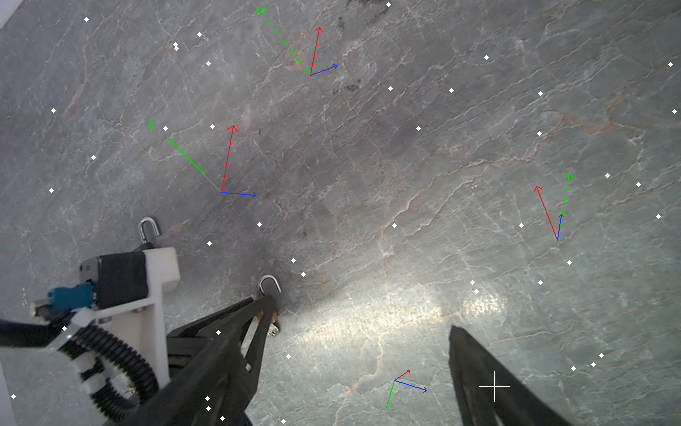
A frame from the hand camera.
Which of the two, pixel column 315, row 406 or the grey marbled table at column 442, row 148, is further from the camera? pixel column 315, row 406
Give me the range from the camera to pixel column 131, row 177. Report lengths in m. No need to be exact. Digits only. 0.33
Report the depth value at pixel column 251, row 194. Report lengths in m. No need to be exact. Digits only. 0.27
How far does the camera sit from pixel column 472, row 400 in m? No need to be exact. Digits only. 0.08
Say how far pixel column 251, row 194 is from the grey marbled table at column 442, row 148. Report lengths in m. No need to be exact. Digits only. 0.20
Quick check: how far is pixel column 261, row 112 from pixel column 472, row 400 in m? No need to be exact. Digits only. 0.27
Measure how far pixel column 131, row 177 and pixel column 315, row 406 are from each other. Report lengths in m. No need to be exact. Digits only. 0.36
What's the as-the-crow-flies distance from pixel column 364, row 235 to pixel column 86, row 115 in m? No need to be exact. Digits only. 0.44
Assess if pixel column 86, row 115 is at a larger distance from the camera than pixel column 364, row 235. yes
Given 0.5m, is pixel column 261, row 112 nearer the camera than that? yes
